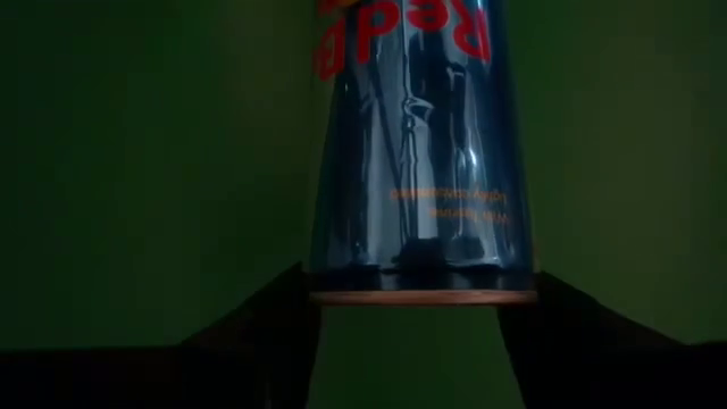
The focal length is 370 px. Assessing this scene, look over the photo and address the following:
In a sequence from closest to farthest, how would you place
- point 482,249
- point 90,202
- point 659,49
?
1. point 482,249
2. point 90,202
3. point 659,49

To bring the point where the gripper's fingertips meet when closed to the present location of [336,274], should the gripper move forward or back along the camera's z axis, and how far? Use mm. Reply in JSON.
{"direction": "back", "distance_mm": 40}

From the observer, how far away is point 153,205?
150 millimetres

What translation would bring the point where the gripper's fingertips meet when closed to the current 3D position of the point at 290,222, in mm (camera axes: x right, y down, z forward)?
(-43, -12, 48)

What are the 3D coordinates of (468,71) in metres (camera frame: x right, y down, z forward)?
(0.020, -0.027, 0.072)

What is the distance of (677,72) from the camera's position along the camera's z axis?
0.180 meters

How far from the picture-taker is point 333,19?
79mm

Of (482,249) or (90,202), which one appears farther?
(90,202)

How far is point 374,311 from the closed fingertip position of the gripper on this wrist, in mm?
63

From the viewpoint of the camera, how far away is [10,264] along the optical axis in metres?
0.146

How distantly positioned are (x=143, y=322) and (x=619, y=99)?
0.241 meters

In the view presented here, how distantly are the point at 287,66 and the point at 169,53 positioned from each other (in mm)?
48

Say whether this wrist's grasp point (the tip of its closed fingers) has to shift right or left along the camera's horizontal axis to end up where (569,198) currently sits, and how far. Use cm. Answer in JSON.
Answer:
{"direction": "right", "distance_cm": 8.8}

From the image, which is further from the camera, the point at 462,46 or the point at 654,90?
the point at 654,90

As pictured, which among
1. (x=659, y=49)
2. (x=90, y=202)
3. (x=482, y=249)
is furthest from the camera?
(x=659, y=49)

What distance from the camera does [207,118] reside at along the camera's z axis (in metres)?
0.152

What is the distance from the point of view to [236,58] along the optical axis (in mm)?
152

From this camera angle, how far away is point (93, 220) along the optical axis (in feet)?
0.484

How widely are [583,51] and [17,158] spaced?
0.818 feet

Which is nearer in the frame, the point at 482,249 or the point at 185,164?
the point at 482,249

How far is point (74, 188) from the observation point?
146 mm

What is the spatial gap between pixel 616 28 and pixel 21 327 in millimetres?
295

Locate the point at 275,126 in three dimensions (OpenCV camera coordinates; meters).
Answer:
(-0.038, -0.034, 0.155)

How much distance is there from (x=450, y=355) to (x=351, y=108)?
0.455 feet

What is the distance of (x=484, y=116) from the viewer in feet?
0.234

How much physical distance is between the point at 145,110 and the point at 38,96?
1.58 inches

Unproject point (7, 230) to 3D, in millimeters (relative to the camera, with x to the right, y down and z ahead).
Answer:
(-142, 9, 144)
